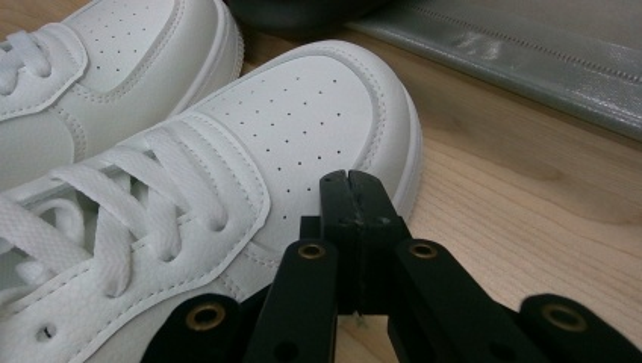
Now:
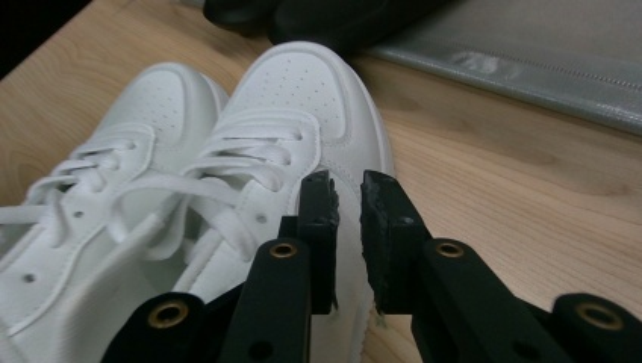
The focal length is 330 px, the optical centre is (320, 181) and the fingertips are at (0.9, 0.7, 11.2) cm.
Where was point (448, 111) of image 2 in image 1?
[439, 104]
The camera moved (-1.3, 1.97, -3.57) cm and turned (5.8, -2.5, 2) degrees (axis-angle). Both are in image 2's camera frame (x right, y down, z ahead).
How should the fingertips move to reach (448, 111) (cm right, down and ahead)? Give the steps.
Match in image 1: (439, 104)
Lens distortion: small
Corrected for the turn = (439, 104) rotated by (-5.8, 2.5, -2) degrees = (451, 133)
Shift in y = 133 - 111 = 22 px
Pixels from centre = 133 - 181 = -48 px
Depth = (focal length · move down - pixels from centre · move ahead) / shift = (330 · 1.97 - (-48) · (-3.57)) / 22 = (650.1 - 171.36) / 22 = 478.74 / 22 = 21.8 cm
Right of the camera = (x - centre x) · depth / focal length = (448 - 320) · 21.8 / 330 = 8.5 cm
Down from the camera = (y - centre y) · depth / focal length = (111 - 181) · 21.8 / 330 = -4.6 cm
Offset = (right, down, depth) - fingertips = (8.5, -4.6, 21.8) - (0.9, 0.7, 11.2) = (7.6, -5.3, 10.6) cm
Would closing now pinch that exact spot? no
